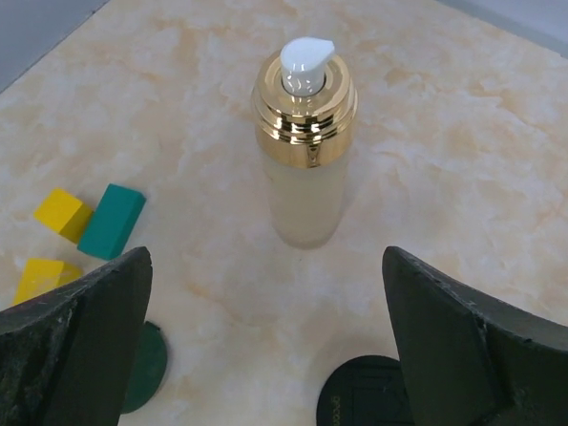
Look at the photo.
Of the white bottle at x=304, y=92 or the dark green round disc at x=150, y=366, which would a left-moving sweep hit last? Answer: the dark green round disc
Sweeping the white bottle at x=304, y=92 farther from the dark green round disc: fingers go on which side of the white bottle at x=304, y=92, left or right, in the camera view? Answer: left
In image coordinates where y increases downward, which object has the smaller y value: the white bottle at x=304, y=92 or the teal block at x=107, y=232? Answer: the white bottle
